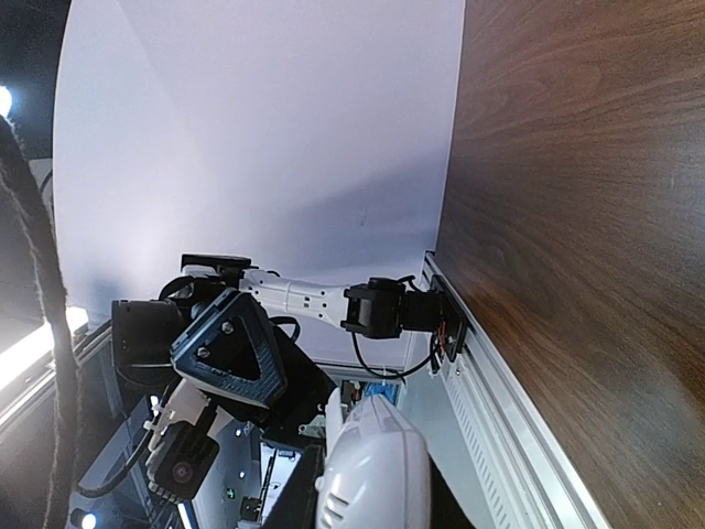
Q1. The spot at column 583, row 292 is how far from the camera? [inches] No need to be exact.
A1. ~9 in

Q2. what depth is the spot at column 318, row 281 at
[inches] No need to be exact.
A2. ~31 in

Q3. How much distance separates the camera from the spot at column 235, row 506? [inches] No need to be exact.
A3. ~143 in

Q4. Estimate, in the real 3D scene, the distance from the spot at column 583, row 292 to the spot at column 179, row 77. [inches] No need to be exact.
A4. ~31 in

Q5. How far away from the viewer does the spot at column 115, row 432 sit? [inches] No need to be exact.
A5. ~116 in

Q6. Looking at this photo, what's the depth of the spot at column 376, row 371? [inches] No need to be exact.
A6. ~33 in

